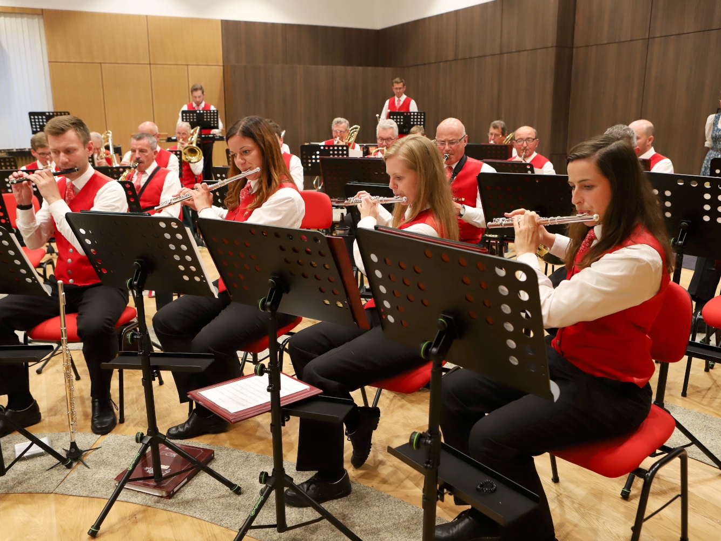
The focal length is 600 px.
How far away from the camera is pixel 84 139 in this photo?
3.06 metres

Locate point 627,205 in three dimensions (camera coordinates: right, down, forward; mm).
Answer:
(765, -186, 1730)

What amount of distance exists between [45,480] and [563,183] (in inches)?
108

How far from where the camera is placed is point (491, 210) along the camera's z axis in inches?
131

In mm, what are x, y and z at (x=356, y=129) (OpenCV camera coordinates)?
(-56, -2063, 8742)

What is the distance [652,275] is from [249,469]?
70.2 inches

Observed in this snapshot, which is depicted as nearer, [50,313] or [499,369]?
[499,369]

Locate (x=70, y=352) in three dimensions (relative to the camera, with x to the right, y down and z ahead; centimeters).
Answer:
(-193, 55, 396)

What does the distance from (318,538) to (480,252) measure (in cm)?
134

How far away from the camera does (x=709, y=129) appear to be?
6.58 metres

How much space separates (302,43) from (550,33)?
500cm

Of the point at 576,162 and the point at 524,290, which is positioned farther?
the point at 576,162

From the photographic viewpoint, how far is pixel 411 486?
8.07ft

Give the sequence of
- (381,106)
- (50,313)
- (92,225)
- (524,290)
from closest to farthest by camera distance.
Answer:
(524,290), (92,225), (50,313), (381,106)

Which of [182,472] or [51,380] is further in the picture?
[51,380]

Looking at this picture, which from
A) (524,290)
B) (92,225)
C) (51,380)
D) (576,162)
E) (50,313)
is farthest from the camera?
(51,380)

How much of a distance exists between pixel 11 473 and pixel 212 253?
1477 millimetres

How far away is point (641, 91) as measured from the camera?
8094mm

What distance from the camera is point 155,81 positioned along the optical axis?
10.7 m

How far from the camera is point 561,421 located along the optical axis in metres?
1.71

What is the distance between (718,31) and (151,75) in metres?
8.71

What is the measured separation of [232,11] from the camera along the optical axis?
36.4ft

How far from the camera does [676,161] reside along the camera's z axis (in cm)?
787
